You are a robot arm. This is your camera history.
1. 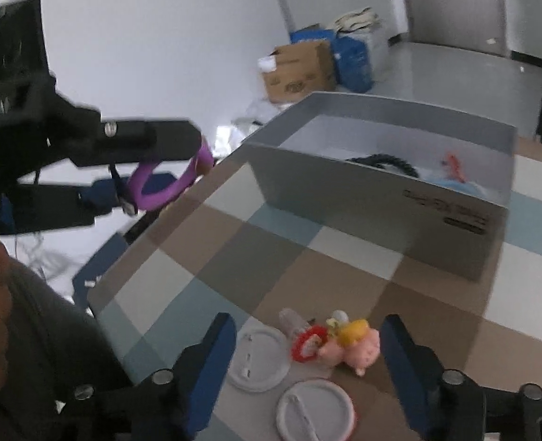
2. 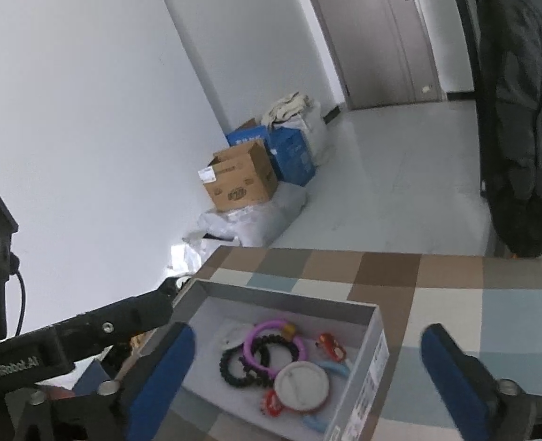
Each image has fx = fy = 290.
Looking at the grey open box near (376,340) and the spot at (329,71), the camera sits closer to the grey open box near (376,340).
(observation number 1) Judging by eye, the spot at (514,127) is 137 mm from the camera.
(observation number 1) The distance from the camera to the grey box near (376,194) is 154 mm.
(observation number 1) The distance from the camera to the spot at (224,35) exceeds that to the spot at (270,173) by 771 mm.
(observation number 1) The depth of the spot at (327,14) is 1326 mm.
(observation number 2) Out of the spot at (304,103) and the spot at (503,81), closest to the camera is the spot at (503,81).
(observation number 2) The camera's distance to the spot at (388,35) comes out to 1795 mm.
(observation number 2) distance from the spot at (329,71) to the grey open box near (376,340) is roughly 2502 mm
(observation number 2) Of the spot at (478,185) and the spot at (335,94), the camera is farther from the spot at (335,94).
